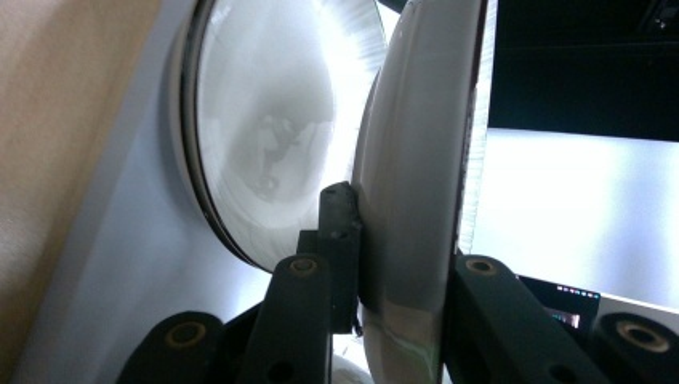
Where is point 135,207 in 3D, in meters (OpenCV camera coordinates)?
(-0.088, 0.007, 0.151)

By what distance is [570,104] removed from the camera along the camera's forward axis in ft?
5.213

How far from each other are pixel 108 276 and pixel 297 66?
0.153 metres

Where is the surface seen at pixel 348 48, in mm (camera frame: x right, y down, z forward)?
(7, -100, 243)

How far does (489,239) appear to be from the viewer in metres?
1.765

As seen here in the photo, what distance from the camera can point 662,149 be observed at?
4.772 ft

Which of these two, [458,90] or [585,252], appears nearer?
[458,90]

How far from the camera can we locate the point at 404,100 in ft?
0.225

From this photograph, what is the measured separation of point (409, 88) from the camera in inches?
2.68

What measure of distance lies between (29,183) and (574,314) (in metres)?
1.948

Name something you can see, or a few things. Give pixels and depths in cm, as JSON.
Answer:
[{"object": "plate", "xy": [417, 160], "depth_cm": 6.8}]

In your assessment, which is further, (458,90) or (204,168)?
(204,168)

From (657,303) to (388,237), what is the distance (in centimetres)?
196.9

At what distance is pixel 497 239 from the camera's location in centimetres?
174.5

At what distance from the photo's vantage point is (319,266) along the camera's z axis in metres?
0.073

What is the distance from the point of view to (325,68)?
240 mm

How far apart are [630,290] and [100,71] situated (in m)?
1.971

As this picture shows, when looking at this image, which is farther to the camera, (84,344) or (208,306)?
(208,306)
